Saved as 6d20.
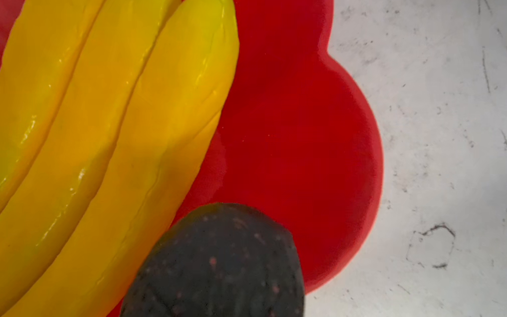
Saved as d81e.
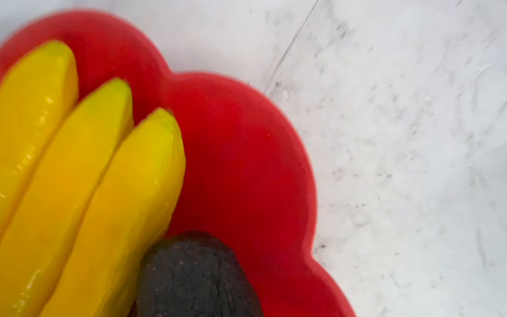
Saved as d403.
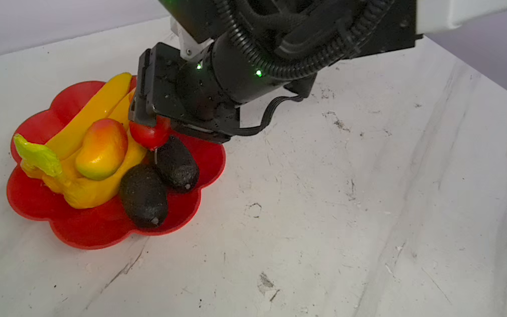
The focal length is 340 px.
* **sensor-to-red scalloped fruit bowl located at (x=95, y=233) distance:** 33.8 cm.
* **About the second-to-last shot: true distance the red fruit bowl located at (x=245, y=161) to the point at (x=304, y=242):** 3.9 cm.
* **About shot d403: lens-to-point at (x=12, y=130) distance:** 44.0 cm.
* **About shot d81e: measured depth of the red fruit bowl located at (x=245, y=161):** 14.4 cm.
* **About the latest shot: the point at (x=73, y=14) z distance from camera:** 58.6 cm.
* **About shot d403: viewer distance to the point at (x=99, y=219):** 36.7 cm.
